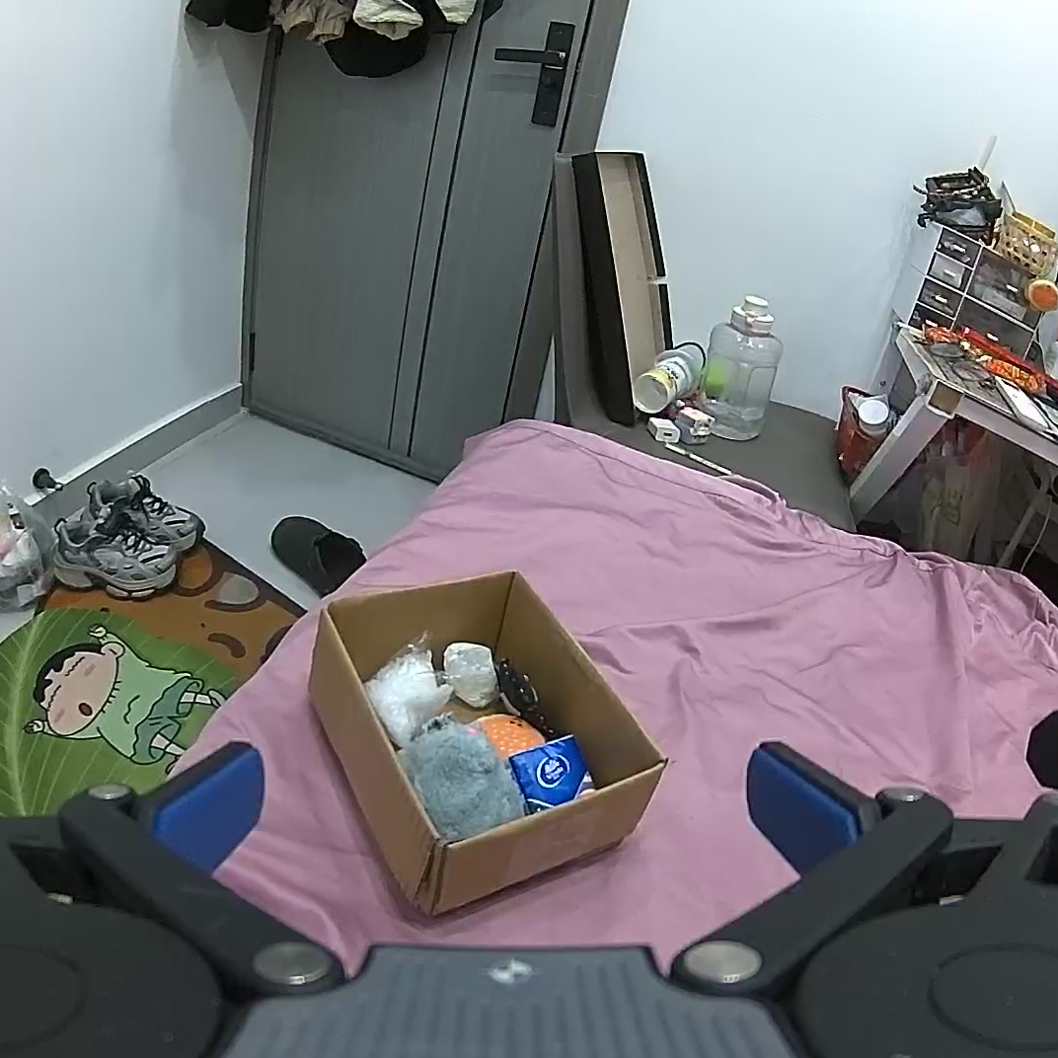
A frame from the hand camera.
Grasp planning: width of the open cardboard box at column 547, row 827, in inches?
~7.4 inches.
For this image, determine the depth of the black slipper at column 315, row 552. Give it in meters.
~1.329 meters.
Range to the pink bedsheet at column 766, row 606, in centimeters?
~73.0 centimeters.
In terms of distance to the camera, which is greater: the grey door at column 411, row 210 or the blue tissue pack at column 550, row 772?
The grey door.
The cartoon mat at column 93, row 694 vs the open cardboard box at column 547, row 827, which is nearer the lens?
The open cardboard box.
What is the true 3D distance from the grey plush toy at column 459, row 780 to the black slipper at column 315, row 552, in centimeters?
~98.6 centimeters.
